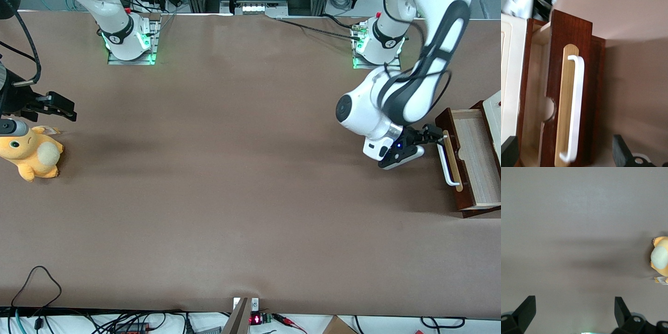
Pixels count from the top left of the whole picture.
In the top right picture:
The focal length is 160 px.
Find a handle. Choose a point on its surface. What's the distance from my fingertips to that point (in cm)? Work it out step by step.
Where the fingertips would meet: pixel (564, 129), depth ≈ 16.3 cm
Handle: pixel (575, 109), depth ≈ 24.2 cm
Ahead = object depth - fingertip depth = 24.2 - 16.3 = 7.9 cm
Right of the fingertips ≈ 1.1 cm
Down from the fingertips ≈ -0.5 cm
Distance = √(ahead² + right² + down²) = √(7.9² + 1.1² + (-0.5)²) = 8.0 cm
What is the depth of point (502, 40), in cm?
30.4
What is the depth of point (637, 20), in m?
0.332
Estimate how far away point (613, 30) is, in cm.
39.1
